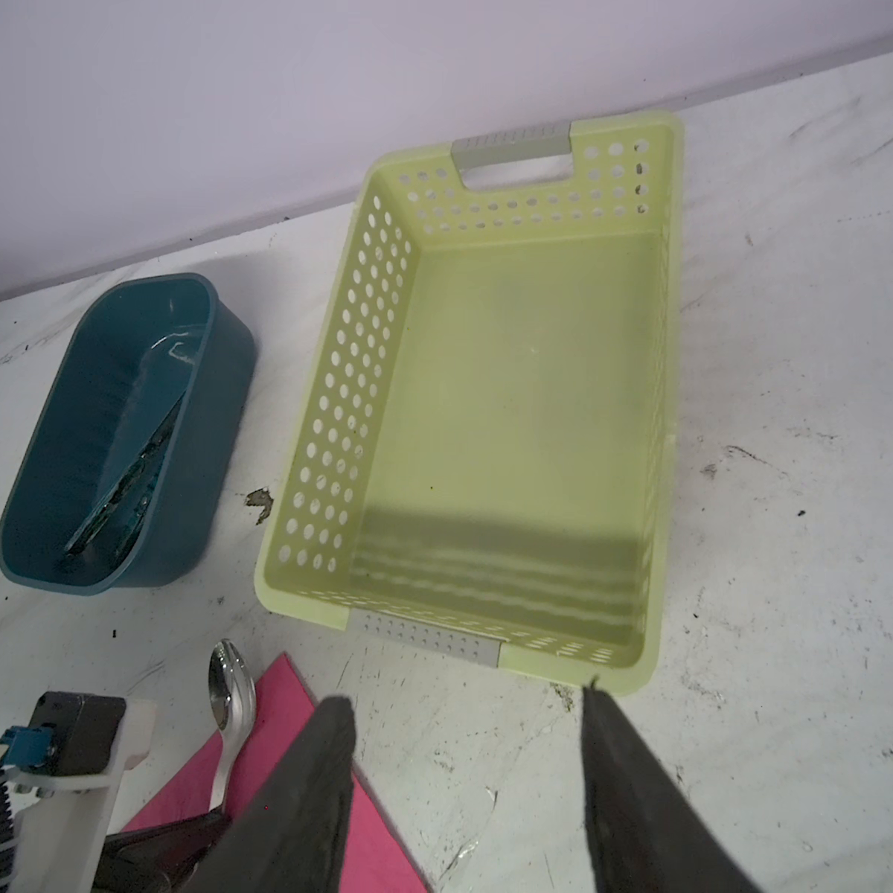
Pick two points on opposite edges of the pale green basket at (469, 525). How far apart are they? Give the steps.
True size ≈ 29.3 cm
Opposite edges: (452, 653), (503, 134)
Apparent size = √((503 − 452)² + (653 − 134)²) = 521 px
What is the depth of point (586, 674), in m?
0.21
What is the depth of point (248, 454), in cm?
42.3
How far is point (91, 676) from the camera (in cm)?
40.1
